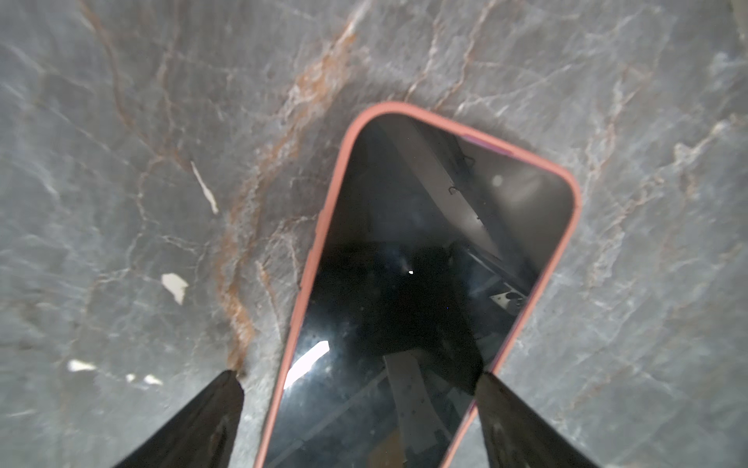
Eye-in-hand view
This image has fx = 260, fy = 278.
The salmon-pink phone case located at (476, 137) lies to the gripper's right.
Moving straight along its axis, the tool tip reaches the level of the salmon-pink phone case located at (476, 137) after 1.9 cm.
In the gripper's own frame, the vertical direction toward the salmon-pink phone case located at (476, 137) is up.
